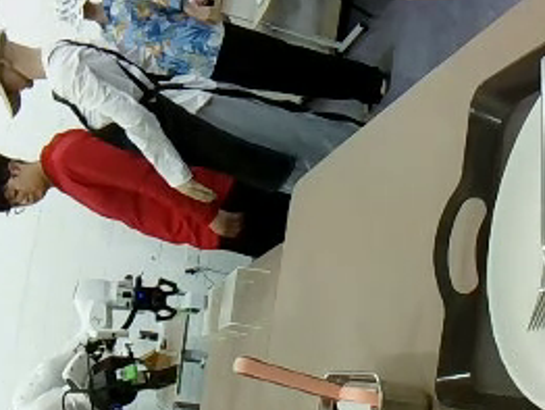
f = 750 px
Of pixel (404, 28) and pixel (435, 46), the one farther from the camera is pixel (404, 28).
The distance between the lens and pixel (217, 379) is 2.8 m.
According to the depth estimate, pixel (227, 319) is 2.4 m from the camera.
